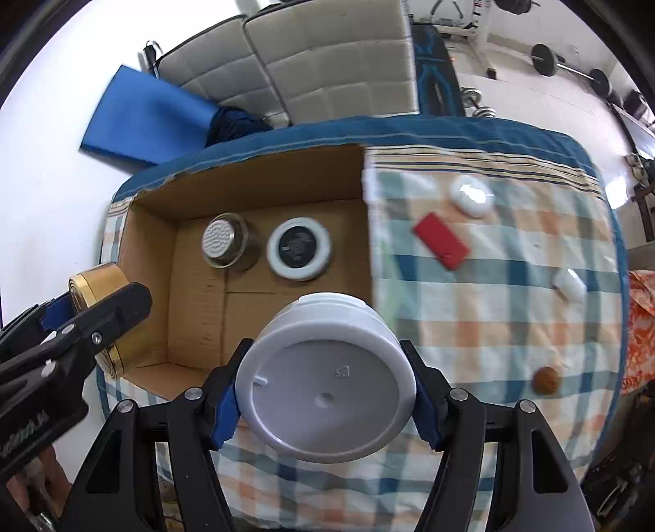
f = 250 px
Work out how far the open cardboard box near [196, 286] is from the camera's viewpoint. Answer: 33.7 cm from the camera.
how far away is the white round jar near [326, 378] from the camera in this shot Answer: 8.3 cm.
For this image, is the camera closer to pixel [204, 416] or not, when compared with the checked cloth near [491, 328]? (yes/no) Answer: Yes
Depth to pixel [528, 335], please. Answer: 21.8 cm, roughly.
How far does the camera sit from pixel [524, 366]? Answer: The camera is 21.4 cm from pixel [524, 366].
I need to know if pixel [491, 348] is closer than 50 cm to the camera. (yes/no) Answer: Yes
What's the camera's distance to pixel [220, 233]? Answer: Estimated at 27.2 cm.
